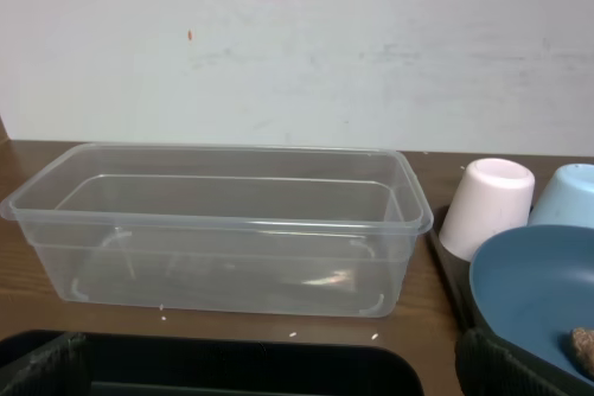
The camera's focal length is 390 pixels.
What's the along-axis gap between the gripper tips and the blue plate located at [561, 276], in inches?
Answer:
7.9
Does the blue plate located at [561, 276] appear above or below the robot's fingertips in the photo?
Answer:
above
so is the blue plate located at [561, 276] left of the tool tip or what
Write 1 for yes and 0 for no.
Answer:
0
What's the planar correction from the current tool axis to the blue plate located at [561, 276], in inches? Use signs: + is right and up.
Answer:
(9.6, -4.7)
